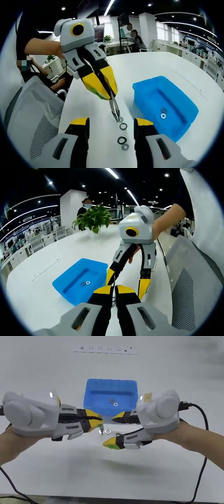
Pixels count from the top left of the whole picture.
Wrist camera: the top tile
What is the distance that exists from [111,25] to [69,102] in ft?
15.00

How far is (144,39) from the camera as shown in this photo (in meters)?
3.33

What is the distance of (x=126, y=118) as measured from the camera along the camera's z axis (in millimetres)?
167

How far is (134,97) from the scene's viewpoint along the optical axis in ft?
0.67

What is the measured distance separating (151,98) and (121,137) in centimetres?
13.9

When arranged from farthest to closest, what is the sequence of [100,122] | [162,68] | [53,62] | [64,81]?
[53,62]
[64,81]
[162,68]
[100,122]

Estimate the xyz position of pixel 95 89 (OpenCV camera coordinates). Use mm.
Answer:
(-25, 6, 102)

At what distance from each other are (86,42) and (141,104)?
192 millimetres

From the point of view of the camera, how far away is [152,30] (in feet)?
9.35

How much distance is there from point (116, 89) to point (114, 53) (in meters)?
3.00

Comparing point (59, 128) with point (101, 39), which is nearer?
point (59, 128)

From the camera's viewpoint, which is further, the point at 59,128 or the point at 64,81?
the point at 64,81

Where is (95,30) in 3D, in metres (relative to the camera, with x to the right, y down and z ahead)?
(-0.203, -0.670, 0.692)

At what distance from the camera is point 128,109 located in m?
0.19

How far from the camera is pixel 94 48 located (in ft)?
0.46

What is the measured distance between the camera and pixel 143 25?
9.203 feet

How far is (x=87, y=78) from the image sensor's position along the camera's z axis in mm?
104
